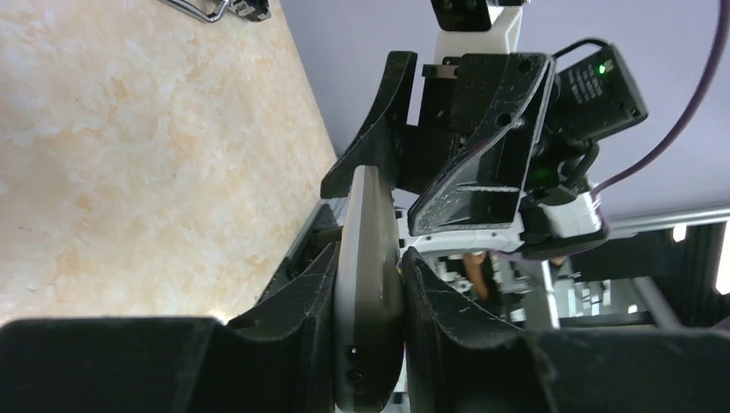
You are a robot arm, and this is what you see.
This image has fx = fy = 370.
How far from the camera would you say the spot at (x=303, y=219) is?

62.4 centimetres.

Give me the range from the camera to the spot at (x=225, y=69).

48.8 centimetres.

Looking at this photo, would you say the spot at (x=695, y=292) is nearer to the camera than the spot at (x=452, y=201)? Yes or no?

No.

